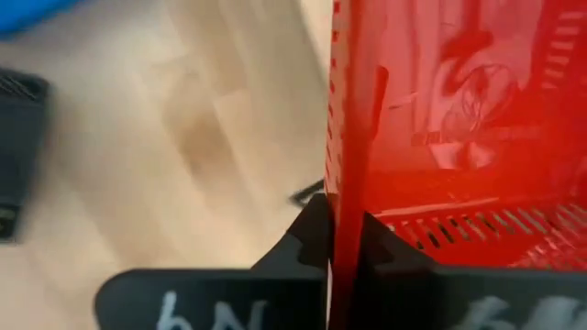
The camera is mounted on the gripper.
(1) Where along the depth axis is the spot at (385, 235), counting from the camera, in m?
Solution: 0.076 m
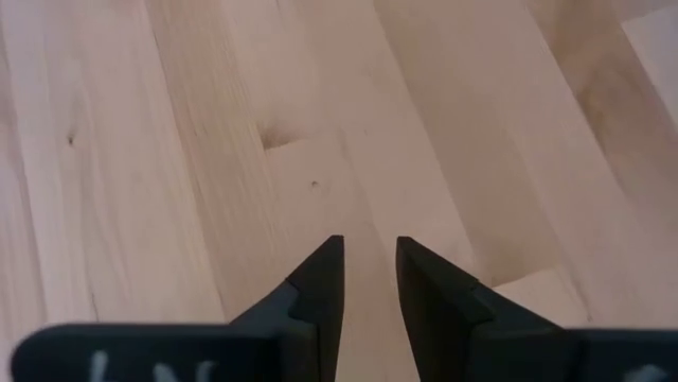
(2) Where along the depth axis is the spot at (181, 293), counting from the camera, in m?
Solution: 0.185 m
